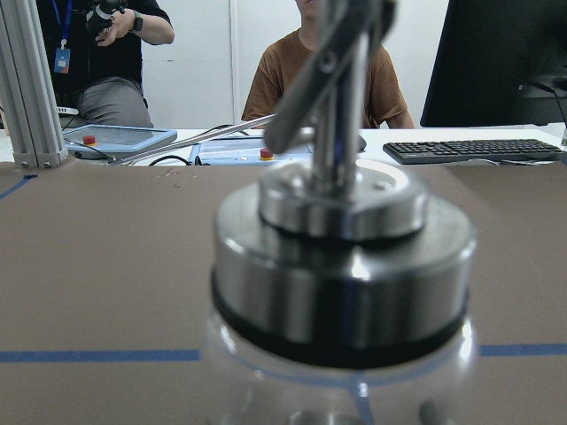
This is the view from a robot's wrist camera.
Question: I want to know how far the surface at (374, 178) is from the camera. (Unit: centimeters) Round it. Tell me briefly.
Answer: The distance from the camera to the surface at (374, 178) is 11 centimeters.

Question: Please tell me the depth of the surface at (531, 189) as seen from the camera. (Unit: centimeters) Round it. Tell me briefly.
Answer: Measured from the camera, the surface at (531, 189) is 56 centimeters away.

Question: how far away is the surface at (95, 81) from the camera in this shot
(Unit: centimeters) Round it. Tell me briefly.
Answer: From the lens, the surface at (95, 81) is about 152 centimeters away.

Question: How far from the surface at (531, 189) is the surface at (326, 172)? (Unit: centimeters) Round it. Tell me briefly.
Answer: Measured point to point, the surface at (326, 172) and the surface at (531, 189) are 56 centimeters apart.

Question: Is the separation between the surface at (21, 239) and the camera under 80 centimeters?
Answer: Yes.

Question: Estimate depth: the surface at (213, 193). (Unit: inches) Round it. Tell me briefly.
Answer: The depth of the surface at (213, 193) is 21 inches.

